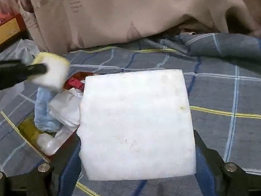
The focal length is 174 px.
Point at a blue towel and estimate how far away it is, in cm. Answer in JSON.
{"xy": [45, 110], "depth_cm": 35.0}
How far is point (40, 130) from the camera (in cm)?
35.9
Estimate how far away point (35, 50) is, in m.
0.997
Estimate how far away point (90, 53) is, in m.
0.690
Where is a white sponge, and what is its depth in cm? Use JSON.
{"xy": [136, 125], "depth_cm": 9.9}
